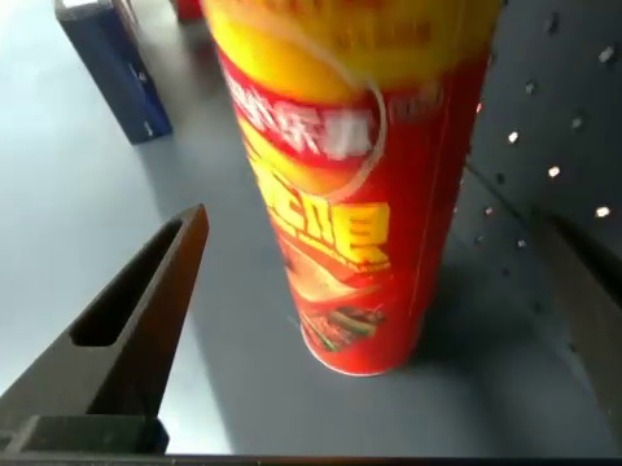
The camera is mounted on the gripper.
[request] How far is it from the can located at (x=347, y=194) over to the spot at pixel (x=474, y=276)?
[reply] 18.0 centimetres
[request] Estimate the distance from the camera to the can located at (x=347, y=194).
[reply] 10.2 centimetres
[request] What depth would a depth sensor at the camera report for the spot at pixel (x=482, y=130)?
[reply] 19.1 centimetres
[request] What depth does the camera see the spot at pixel (x=188, y=422) at?
[reply] 22.8 centimetres
[request] Please give distance of the spot at pixel (x=188, y=422) from the spot at pixel (x=482, y=130).
[reply] 20.8 centimetres
